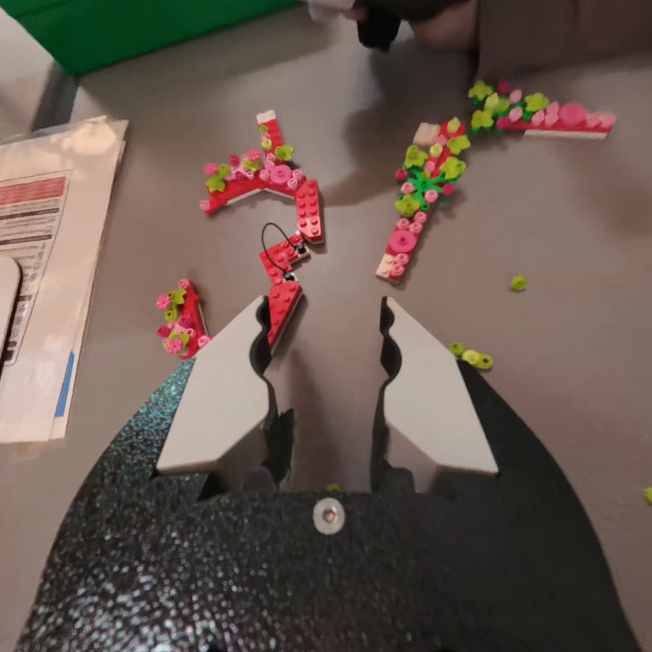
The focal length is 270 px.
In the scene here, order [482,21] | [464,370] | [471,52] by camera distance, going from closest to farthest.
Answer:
1. [464,370]
2. [482,21]
3. [471,52]

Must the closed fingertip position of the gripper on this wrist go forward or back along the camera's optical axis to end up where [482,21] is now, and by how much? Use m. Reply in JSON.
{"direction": "forward", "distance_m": 0.033}

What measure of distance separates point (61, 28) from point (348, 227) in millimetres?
352

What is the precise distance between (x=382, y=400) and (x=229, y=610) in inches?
2.08

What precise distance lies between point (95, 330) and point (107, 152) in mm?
174

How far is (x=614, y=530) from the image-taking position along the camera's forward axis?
4.91 inches

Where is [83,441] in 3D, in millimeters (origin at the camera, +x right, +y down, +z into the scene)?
(-156, 74, 175)

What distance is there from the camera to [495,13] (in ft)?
0.60

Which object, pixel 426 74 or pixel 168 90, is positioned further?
pixel 168 90

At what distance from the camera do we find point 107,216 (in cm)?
23.1

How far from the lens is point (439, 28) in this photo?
190mm

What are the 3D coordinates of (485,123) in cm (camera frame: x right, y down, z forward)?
(10.8, -13.7, 18.5)

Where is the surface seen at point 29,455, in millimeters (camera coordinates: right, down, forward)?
(-193, 84, 178)

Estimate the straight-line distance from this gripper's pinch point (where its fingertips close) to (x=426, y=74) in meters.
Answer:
0.22

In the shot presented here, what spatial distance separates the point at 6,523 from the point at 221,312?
18.0 cm

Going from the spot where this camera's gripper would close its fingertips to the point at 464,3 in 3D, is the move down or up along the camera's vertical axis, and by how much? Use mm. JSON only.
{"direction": "up", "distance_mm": 195}

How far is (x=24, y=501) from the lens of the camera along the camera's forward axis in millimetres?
169

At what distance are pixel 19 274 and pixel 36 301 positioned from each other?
0.03 metres

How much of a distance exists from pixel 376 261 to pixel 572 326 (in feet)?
0.38

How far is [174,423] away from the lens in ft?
0.23

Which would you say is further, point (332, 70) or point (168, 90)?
point (168, 90)

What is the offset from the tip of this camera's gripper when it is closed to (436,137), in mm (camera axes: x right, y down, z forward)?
(80, -122, 47)

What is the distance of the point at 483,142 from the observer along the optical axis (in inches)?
7.77

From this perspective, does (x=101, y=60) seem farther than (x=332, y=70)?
Yes

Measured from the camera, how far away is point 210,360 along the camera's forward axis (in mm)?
91

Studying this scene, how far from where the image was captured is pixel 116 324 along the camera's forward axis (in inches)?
7.79

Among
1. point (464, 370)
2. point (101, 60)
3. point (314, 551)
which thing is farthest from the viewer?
point (101, 60)
